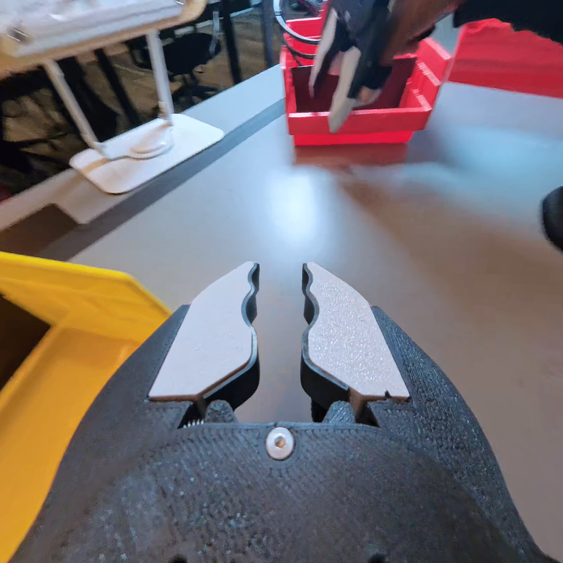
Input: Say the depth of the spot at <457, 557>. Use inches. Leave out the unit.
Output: 1.4
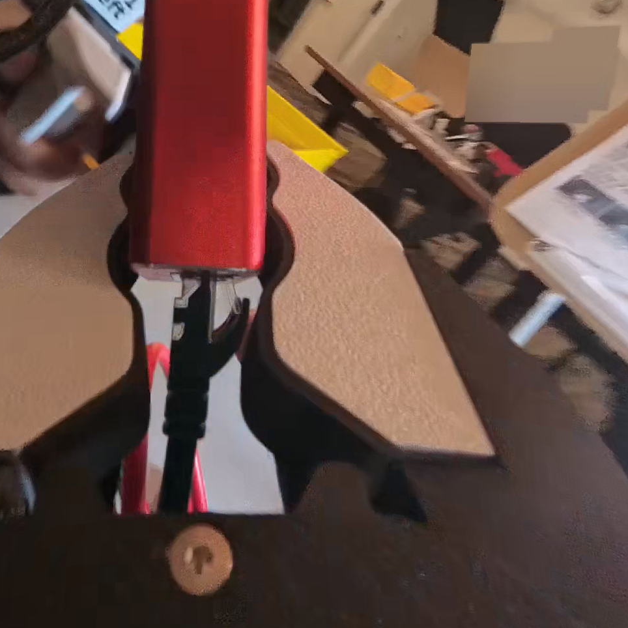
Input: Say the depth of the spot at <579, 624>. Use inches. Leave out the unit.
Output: 2.4
